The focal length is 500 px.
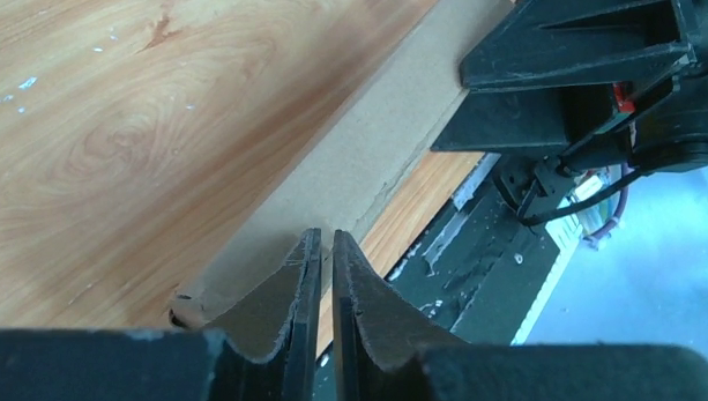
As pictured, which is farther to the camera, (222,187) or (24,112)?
(222,187)

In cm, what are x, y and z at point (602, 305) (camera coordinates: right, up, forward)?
(23.4, -9.9, 48.5)

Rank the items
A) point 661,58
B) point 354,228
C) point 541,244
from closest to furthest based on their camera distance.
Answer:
point 354,228
point 661,58
point 541,244

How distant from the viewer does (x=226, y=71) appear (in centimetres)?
28.8

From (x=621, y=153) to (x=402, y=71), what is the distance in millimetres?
294

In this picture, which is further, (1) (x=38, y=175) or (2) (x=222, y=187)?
(2) (x=222, y=187)

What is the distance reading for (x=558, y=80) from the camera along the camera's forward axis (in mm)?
202

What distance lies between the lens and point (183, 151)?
10.51 inches

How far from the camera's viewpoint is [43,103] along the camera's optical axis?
22.9cm

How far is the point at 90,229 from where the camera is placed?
235 millimetres

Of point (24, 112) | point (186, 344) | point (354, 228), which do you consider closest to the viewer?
point (186, 344)

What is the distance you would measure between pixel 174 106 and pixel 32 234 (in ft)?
0.311

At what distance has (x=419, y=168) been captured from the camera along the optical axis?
37.2 centimetres

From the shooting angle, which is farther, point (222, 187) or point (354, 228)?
point (222, 187)

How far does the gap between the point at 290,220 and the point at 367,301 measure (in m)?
0.068

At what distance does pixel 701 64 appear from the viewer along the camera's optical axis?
0.783 ft

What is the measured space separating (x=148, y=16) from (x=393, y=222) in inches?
7.89

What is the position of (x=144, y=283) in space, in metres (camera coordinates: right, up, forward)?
(-0.105, -0.042, 0.247)

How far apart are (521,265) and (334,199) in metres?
0.294

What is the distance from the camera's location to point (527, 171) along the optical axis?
0.431 metres

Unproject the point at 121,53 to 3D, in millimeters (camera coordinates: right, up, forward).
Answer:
(-122, 77, 253)

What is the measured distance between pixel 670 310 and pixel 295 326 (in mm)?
607

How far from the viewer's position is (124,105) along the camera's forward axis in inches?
9.87
